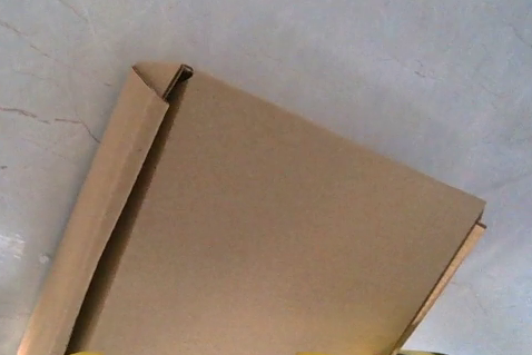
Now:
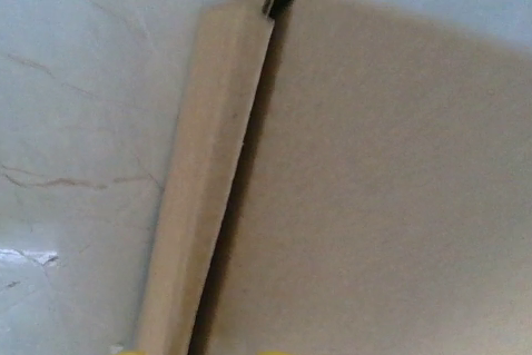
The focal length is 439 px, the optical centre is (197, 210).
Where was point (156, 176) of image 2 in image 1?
[87, 123]
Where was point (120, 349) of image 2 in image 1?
[46, 260]
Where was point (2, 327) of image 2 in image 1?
out of view
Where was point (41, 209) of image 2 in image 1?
out of view
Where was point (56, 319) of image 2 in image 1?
out of view
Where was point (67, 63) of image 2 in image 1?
[30, 29]
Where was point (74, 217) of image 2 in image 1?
[22, 139]
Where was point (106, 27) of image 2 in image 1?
[60, 10]
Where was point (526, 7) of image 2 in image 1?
[417, 60]
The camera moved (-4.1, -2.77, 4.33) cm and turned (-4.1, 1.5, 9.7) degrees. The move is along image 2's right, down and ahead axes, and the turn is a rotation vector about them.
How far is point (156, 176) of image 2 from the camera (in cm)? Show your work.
Match in image 1: (87, 123)
Lens distortion: small
Without the rotation = (87, 123) rotated by (4.1, -1.5, -9.7) degrees = (57, 111)
Disparity in x = 57 - 156 = -99 px
Pixels from centre = 57 - 197 = -140 px
Depth = (focal length · move right - pixels from centre · move ahead) / disparity = (439 · (-4.1) - (-140) · 4.33) / (-99) = (-1799.9 - (-606.2)) / (-99) = -1193.7 / (-99) = 12.1 cm
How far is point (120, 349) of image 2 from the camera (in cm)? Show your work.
Match in image 1: (46, 260)
Lens distortion: small
Without the rotation = (46, 260) rotated by (4.1, -1.5, -9.7) degrees = (42, 255)
Disparity in y = 255 - 349 = -94 px
Pixels from centre = 255 - 210 = 45 px
Depth = (focal length · move down - pixels from centre · move ahead) / disparity = (439 · (-2.77) - 45 · 4.33) / (-94) = (-1216.03 - 194.85) / (-94) = -1410.88 / (-94) = 15.0 cm
